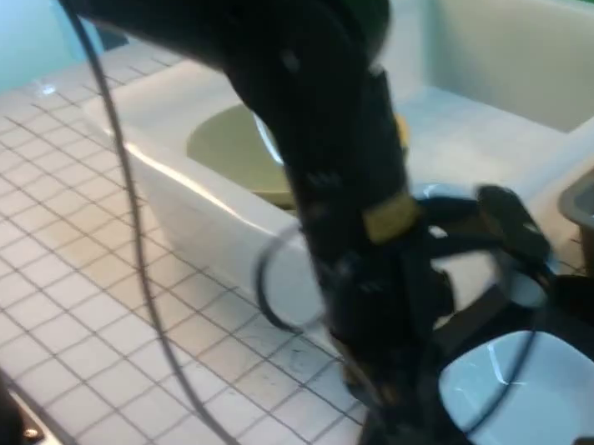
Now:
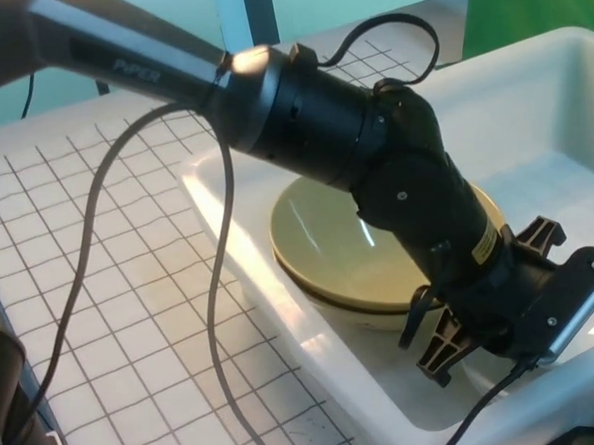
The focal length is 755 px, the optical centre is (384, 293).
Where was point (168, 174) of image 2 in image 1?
[62, 154]
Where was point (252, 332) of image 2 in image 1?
[183, 266]
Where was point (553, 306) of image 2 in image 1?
moved
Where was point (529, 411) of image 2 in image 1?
hidden
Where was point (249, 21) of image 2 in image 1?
hidden
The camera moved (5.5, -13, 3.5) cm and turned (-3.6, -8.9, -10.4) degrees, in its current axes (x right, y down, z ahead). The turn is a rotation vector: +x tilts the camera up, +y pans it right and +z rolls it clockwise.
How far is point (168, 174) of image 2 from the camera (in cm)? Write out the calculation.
In image 1: (62, 154)
Lens distortion: small
With the camera's turn undone = (62, 154) rotated by (3.6, 8.9, 10.4) degrees = (222, 69)
Shift in y = 69 − 174 = -105 px
Pixels from centre = 69 − 293 = -224 px
Depth = (focal length × move down − pixels from centre × move ahead) ÷ shift = (755 × (-13) − (-224) × 3.5) ÷ (-105) = (-9815 − (-784)) ÷ (-105) = -9031 ÷ (-105) = 86.0 cm
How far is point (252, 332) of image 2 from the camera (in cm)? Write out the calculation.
In image 1: (183, 266)
Lens distortion: small
With the camera's turn undone = (183, 266) rotated by (3.6, 8.9, 10.4) degrees = (315, 195)
Shift in y = 195 − 332 = -137 px
Pixels from centre = 195 − 293 = -98 px
Depth = (focal length × move down − pixels from centre × move ahead) ÷ shift = (755 × (-13) − (-98) × 3.5) ÷ (-137) = (-9815 − (-343)) ÷ (-137) = -9472 ÷ (-137) = 69.1 cm
